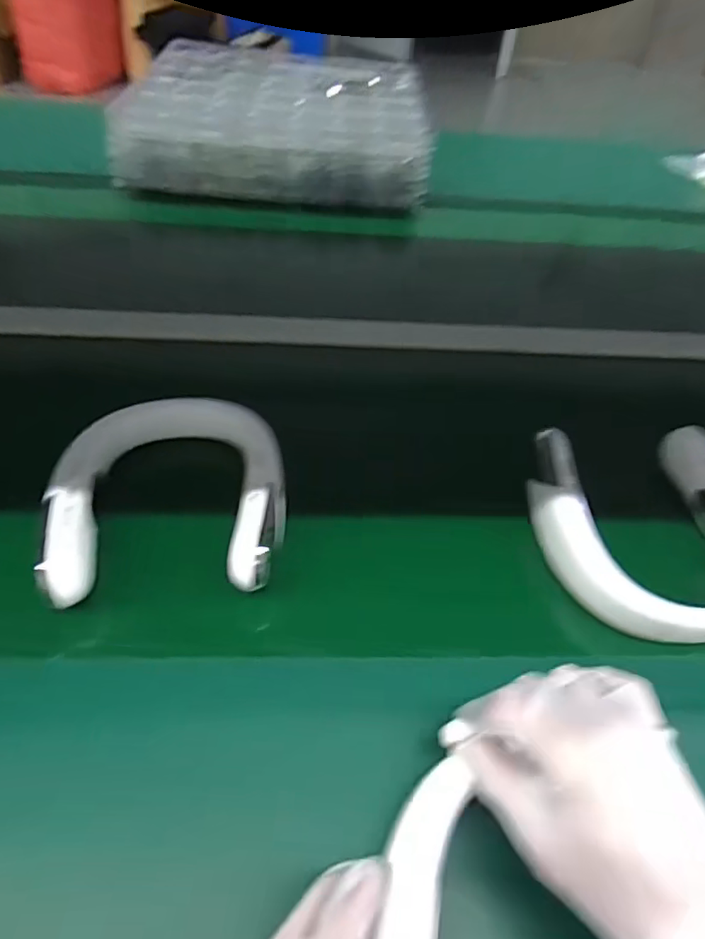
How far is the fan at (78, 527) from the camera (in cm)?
47.5
